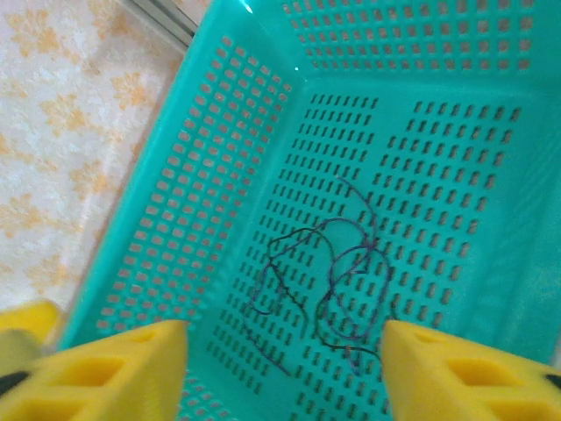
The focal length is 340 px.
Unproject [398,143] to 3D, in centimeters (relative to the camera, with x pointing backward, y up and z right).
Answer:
(-25.1, 4.7, 8.4)

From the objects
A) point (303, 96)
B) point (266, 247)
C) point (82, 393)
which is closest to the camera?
point (82, 393)

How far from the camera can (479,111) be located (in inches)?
8.79

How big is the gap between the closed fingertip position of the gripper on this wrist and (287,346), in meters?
0.178

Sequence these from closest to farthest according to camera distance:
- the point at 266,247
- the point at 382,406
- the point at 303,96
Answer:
the point at 382,406
the point at 266,247
the point at 303,96

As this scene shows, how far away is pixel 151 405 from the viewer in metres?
0.071

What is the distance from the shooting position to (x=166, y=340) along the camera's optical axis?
0.079 metres

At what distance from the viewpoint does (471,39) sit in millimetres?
203

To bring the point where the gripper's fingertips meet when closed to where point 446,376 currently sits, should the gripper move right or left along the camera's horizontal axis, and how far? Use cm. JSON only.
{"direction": "right", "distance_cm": 3.0}

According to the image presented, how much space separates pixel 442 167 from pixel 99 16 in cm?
46.4

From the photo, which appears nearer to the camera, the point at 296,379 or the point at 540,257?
the point at 540,257

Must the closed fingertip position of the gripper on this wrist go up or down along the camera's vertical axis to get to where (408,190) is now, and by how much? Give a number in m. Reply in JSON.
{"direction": "up", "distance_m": 0.047}

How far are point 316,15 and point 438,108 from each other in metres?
0.112

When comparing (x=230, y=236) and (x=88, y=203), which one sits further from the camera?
(x=88, y=203)

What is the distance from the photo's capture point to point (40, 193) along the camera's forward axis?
44.2 centimetres

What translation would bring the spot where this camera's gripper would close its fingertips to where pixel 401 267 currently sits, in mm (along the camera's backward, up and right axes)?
(-131, -4, 77)

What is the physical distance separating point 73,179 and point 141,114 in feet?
0.442

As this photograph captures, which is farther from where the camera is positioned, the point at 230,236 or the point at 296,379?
the point at 230,236

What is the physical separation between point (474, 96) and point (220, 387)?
0.944 feet

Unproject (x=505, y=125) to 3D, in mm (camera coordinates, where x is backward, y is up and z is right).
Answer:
(-212, 51, 138)

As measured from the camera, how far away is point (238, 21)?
269 mm

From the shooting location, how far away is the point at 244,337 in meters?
0.282

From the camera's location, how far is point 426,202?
22.7 centimetres

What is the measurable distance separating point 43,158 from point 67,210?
7.6cm

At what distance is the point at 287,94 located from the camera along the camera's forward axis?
12.41 inches

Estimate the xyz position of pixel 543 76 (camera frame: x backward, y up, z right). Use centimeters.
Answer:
(-19.5, 7.5, 14.9)

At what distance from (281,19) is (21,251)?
0.434 meters
